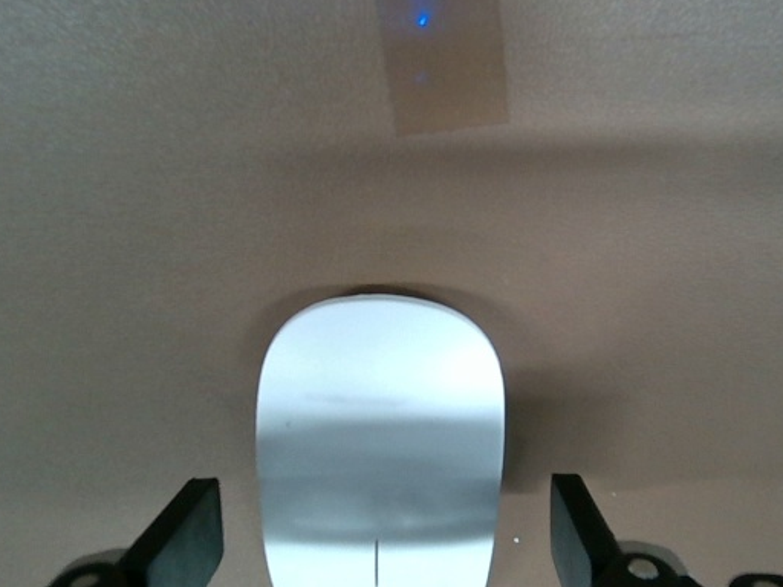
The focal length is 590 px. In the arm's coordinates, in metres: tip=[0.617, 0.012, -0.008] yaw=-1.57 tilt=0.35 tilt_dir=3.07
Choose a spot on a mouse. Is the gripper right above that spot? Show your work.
Mouse: pixel (383, 459)
Spot straight below the gripper: (388, 490)
Error right in the picture ≈ 0.001 m
Error up in the picture ≈ 0.021 m
Picture right, in the arm's axes = (cos(yaw), sin(yaw)) = (cos(-1.57), sin(-1.57)) = (0.001, -1.000)
Picture up, in the arm's axes = (-sin(yaw), cos(yaw)) = (1.000, 0.001)
Move = error right · picture right + error up · picture up = 0.001 · (0.001, -1.000) + 0.021 · (1.000, 0.001) = (0.021, -0.001) m
Target = tip + move = (0.617, 0.012) + (0.021, -0.001) = (0.638, 0.011) m
Length of the move = √(0.021² + (-0.001)²) = 0.021 m
Lined up (within 0.02 m)? 0.021 ≥ 0.02, so no
